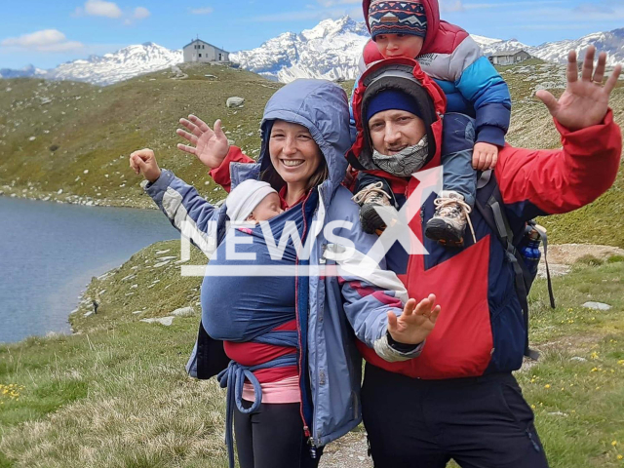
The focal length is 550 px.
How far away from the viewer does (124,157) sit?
221ft

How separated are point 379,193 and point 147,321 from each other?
1303 centimetres

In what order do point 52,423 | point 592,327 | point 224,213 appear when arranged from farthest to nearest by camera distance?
1. point 592,327
2. point 52,423
3. point 224,213

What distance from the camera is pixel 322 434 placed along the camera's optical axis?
9.88 ft

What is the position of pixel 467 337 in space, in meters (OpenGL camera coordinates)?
(0.80, -0.54, -2.85)

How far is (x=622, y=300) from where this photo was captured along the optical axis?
11.5 meters

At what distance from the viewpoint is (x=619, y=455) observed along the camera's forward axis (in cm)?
510

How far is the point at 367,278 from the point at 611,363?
250 inches

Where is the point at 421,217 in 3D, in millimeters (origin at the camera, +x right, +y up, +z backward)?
(607, 89, -3057)

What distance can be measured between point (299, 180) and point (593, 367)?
242 inches

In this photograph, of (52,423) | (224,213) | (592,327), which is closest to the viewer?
(224,213)

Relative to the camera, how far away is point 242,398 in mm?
3305

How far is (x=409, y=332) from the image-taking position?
265cm

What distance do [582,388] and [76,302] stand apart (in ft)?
71.7

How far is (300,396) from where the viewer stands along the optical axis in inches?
122

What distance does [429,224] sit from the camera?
9.26 feet

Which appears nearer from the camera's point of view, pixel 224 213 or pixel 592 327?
pixel 224 213

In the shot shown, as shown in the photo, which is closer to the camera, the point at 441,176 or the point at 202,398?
the point at 441,176

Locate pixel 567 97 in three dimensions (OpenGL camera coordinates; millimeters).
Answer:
(1131, 601, -2443)

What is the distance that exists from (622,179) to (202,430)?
23937 mm

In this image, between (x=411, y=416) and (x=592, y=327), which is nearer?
(x=411, y=416)

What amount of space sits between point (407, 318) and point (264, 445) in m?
1.22

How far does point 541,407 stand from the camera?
21.1 ft
